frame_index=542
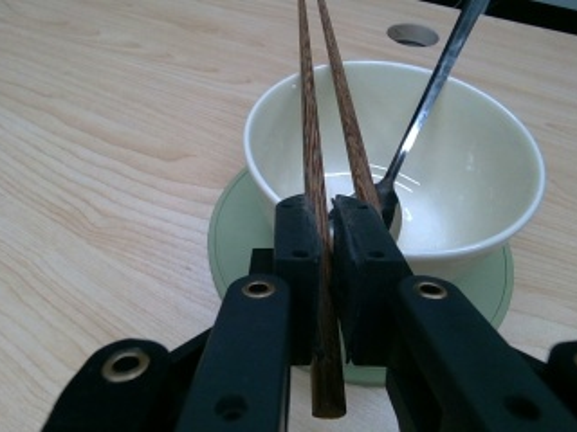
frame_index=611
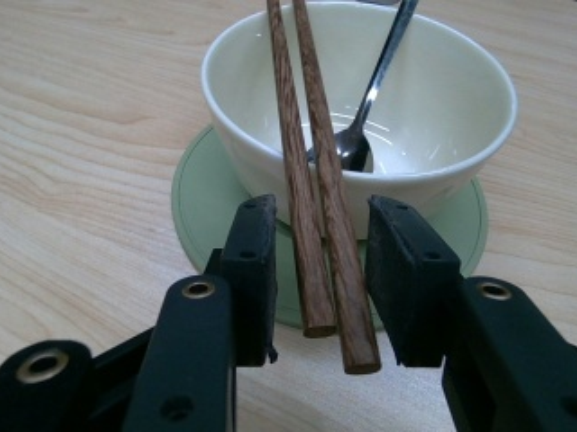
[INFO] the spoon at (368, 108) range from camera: 19 cm
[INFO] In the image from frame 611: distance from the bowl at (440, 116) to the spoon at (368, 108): 4 cm
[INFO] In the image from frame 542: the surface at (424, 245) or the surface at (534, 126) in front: the surface at (424, 245)
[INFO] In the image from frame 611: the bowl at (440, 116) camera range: 19 cm
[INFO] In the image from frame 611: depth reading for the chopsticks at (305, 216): 9 cm
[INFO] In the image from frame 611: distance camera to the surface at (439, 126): 19 cm
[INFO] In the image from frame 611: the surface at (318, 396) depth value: 14 cm
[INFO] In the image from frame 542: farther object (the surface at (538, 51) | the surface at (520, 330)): the surface at (538, 51)
